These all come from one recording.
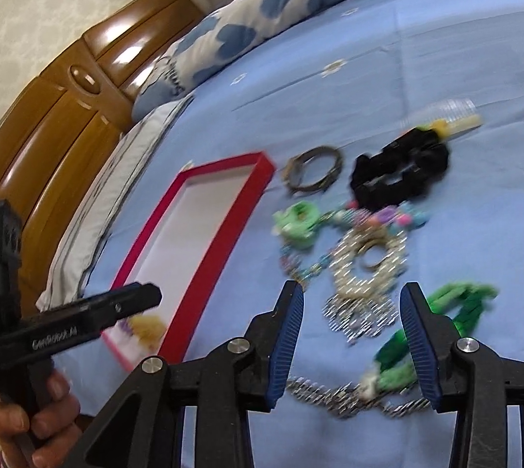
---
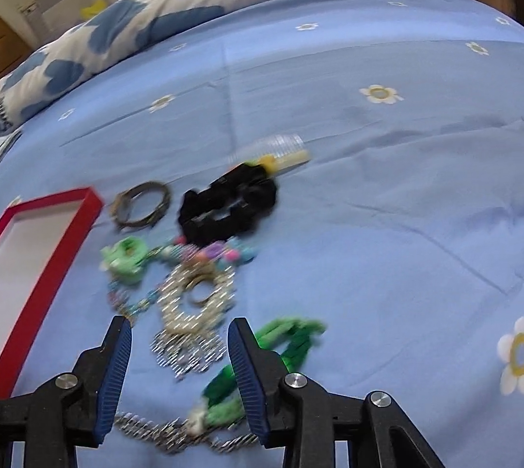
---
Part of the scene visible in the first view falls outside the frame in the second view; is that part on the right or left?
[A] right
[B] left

B

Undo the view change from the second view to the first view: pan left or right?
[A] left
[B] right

B

